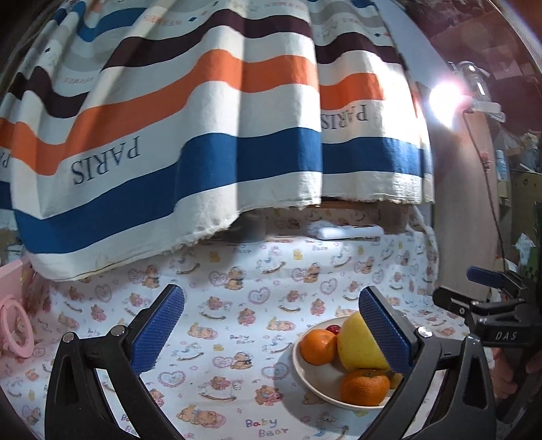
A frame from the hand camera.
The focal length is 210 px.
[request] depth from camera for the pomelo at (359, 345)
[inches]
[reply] Around 6.8 inches.
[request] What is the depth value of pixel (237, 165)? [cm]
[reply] 27.3 centimetres from the camera.
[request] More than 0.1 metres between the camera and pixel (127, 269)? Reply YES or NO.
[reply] YES
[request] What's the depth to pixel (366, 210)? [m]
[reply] It's 0.521 metres away.
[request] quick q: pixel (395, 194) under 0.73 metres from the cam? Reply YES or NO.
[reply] YES
